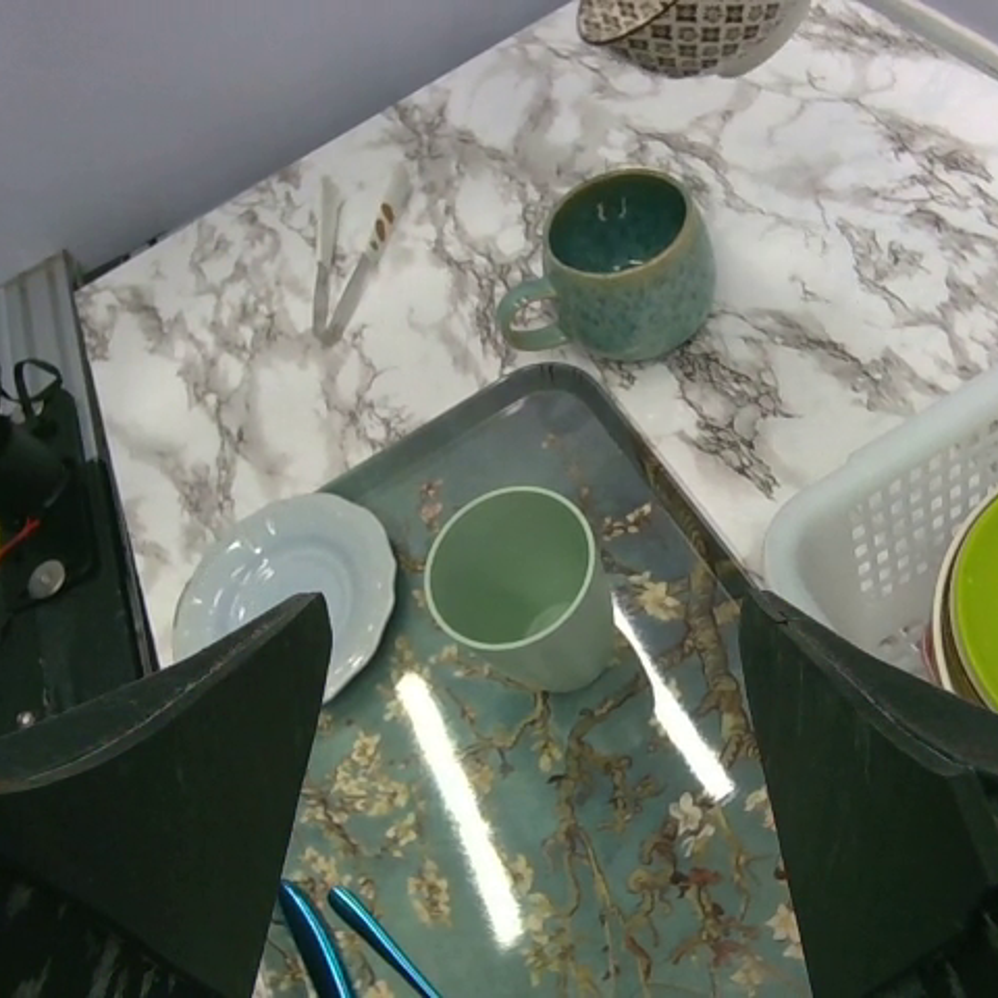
Operator: After rotating the image 180 degrees, would the dark teal handled mug be shown higher than the pale green cup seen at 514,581?
(A) yes
(B) no
Robot: B
Operator: Suppose the lens faces south horizontally: is the white plastic bin seen at 857,545 more to the west or east of the image centre?
(A) west
(B) east
Robot: A
Operator: Zoomed in at the bottom of this image and scrolling up, which of the pale green cup or the dark teal handled mug comes into view first?
(A) the pale green cup
(B) the dark teal handled mug
Robot: A
